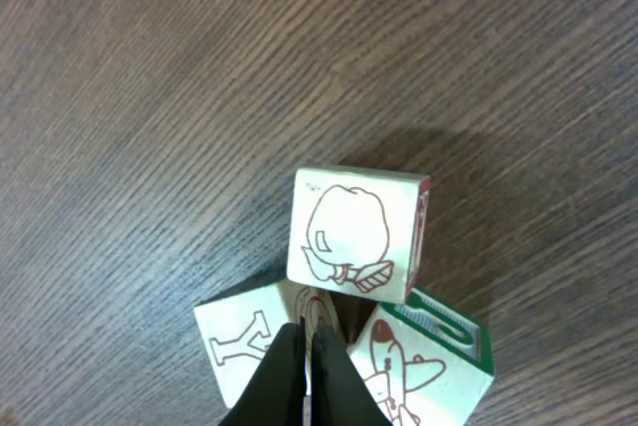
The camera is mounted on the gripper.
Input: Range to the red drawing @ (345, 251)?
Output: 10.3 cm.
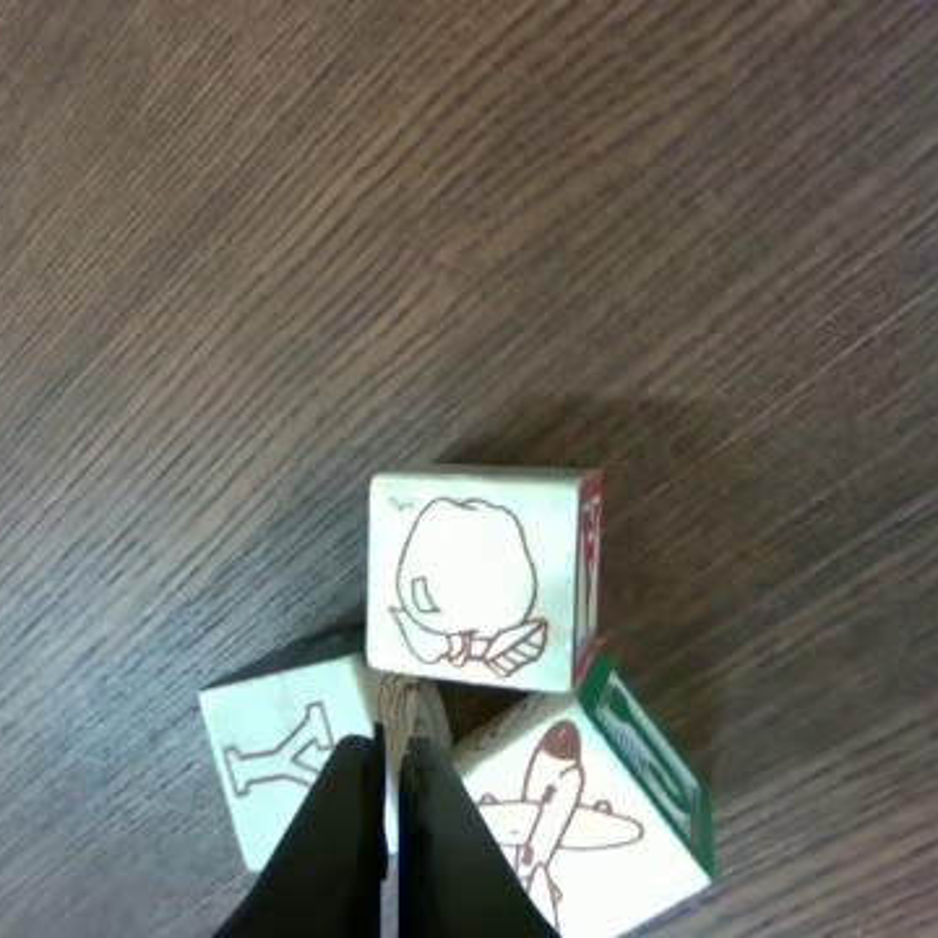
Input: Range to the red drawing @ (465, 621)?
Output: 11.9 cm.
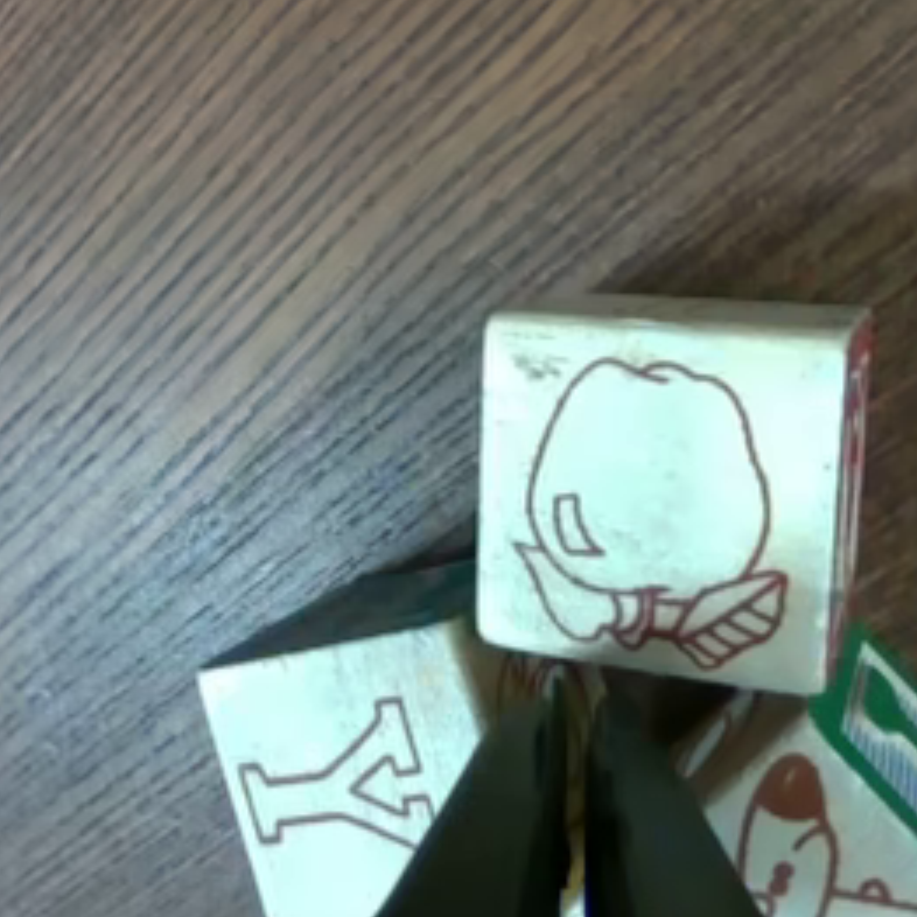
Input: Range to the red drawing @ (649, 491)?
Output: 9.2 cm.
